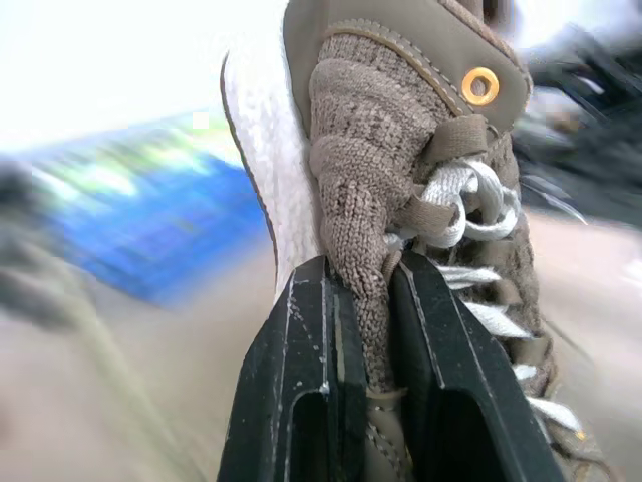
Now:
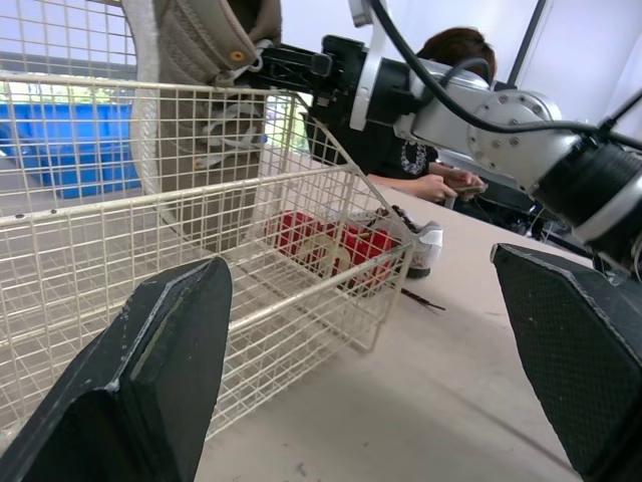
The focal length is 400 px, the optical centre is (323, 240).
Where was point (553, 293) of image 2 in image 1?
on the gripper
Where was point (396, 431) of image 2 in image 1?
out of view
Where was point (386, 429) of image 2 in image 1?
out of view
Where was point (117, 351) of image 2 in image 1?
on the gripper
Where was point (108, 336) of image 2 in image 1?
on the gripper
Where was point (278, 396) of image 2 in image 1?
out of view
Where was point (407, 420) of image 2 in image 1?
out of view
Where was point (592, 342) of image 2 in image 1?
on the gripper
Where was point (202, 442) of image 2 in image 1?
on the gripper
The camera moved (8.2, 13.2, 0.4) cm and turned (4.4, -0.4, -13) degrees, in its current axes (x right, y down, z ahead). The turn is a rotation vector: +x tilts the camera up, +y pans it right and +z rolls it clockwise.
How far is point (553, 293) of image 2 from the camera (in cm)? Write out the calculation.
Match in image 1: it moves with the camera, so can't triangulate
Depth ≈ 7.4 cm
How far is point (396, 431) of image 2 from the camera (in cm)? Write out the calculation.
Match in image 1: out of view, so can't triangulate
Depth ≈ 25.9 cm
